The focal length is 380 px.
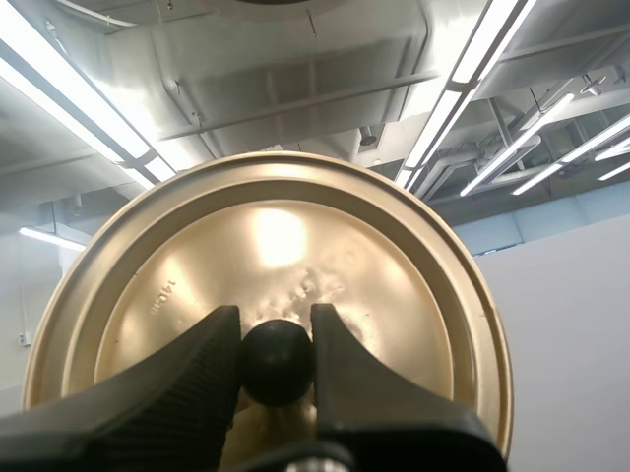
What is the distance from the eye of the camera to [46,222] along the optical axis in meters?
3.268

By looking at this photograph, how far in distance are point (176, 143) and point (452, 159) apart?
3048 mm

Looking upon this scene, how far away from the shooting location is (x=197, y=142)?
2.416 m

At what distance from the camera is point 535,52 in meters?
2.249

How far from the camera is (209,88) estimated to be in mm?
1962

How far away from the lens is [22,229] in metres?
3.004

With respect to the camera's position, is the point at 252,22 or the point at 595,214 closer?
the point at 252,22

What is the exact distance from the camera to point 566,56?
7.852 feet

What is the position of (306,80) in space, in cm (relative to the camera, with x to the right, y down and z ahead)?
(-8.3, -83.9, 206.9)

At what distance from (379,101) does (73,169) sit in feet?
6.518

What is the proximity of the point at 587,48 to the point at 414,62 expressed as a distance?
1.181m

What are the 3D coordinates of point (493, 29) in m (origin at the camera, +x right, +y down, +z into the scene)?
(0.775, -0.926, 1.710)

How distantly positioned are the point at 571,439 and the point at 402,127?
308.3 cm

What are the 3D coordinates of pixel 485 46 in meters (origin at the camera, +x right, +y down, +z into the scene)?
(0.790, -0.909, 1.830)

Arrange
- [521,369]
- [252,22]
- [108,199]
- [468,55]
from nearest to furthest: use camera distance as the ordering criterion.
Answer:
[521,369] → [252,22] → [468,55] → [108,199]

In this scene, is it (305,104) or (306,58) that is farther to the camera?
(305,104)

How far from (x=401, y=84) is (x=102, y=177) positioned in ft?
6.752

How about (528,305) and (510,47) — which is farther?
(510,47)

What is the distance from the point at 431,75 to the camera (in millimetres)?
2259

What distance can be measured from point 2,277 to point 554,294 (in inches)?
159.76

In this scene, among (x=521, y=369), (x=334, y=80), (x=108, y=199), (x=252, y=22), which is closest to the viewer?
(x=521, y=369)

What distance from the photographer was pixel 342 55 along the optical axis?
193.3cm

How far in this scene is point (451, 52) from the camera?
2.083m
